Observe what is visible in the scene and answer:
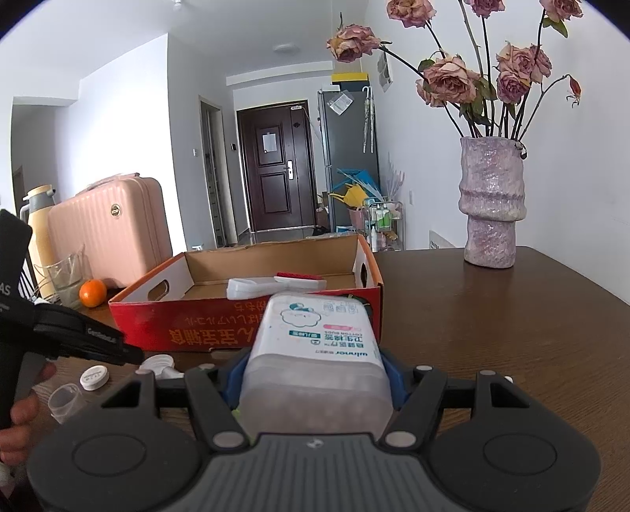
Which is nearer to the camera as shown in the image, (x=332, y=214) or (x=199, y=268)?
(x=199, y=268)

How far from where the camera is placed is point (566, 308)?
0.31 metres

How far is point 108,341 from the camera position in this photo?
0.562 feet

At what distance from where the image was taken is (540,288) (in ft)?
1.25

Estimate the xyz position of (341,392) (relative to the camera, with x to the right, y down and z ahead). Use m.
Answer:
(0.009, 0.037, 0.097)

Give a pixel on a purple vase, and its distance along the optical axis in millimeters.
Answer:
[492,204], 429 millimeters

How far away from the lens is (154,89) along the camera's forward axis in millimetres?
2105

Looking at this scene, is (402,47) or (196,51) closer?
(402,47)

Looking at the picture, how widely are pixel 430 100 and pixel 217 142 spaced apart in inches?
155.59

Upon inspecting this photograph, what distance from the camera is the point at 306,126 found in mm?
4223

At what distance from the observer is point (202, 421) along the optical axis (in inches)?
2.43

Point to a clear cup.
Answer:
(66, 399)

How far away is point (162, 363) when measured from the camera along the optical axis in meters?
0.27

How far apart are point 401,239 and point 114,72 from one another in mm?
3461

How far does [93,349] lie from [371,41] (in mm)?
482

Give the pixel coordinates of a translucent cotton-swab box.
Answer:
(319, 349)

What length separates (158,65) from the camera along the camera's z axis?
200.1 cm

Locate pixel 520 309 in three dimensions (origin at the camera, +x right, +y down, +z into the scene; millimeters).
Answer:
(281, 35, 332)

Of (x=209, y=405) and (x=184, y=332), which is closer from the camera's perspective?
(x=209, y=405)

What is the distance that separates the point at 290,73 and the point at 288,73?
37 millimetres
